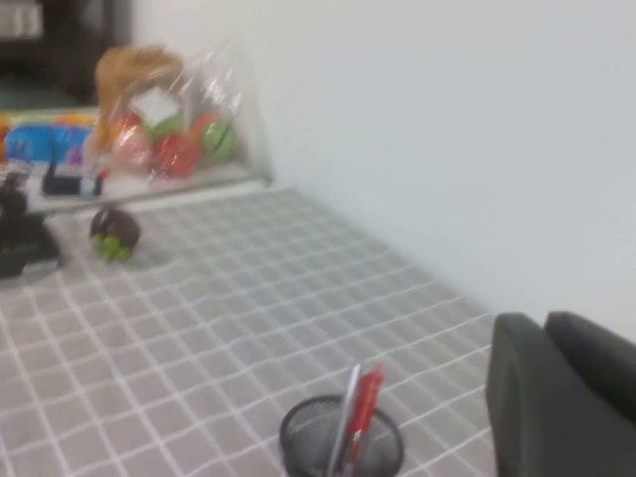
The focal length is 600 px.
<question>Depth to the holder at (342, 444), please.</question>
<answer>Roughly 43.9 cm</answer>
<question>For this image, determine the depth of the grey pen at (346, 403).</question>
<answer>Roughly 44.7 cm</answer>
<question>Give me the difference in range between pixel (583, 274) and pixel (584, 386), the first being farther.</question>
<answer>Roughly 59.8 cm</answer>
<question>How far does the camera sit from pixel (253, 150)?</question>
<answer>Roughly 116.6 cm</answer>
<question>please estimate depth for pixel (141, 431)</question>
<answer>Roughly 54.1 cm</answer>
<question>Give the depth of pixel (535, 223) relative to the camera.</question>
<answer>Roughly 71.9 cm</answer>
